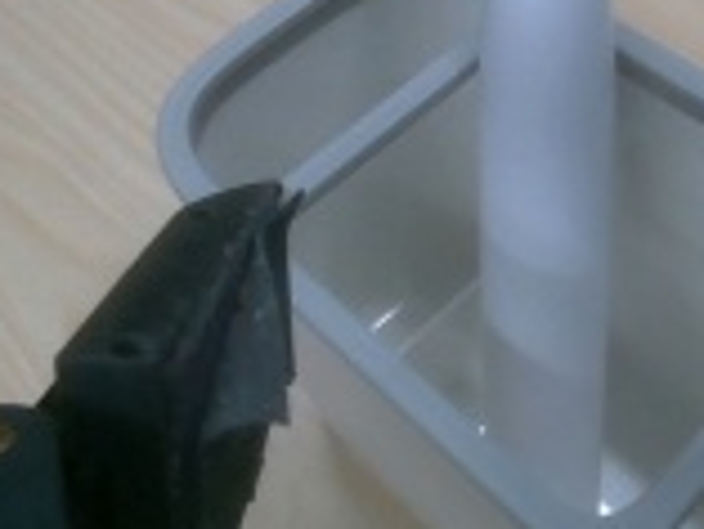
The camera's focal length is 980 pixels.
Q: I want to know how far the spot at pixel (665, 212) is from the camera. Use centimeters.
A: 18.0 cm
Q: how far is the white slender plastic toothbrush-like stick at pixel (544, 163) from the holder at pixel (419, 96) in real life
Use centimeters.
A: 2.6 cm
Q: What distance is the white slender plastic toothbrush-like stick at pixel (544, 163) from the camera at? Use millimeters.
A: 162 mm
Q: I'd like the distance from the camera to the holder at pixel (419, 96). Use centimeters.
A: 17.0 cm
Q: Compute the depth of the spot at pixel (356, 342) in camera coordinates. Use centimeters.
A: 14.5 cm
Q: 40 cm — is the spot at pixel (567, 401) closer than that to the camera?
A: yes
